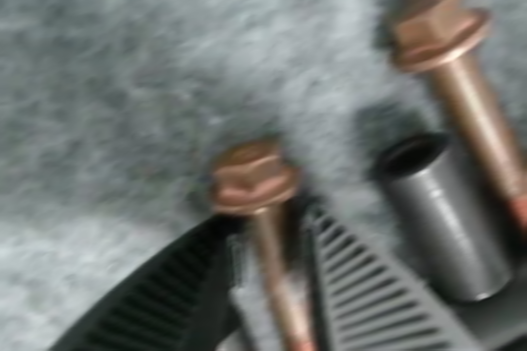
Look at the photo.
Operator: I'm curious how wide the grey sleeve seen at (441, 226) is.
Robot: 1.9 cm.
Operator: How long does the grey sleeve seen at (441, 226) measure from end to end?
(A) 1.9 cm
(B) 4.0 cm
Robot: B
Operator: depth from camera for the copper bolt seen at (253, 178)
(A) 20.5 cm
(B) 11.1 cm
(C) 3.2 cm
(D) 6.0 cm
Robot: B
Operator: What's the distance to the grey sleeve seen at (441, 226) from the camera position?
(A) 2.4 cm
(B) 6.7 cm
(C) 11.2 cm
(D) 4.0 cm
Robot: C
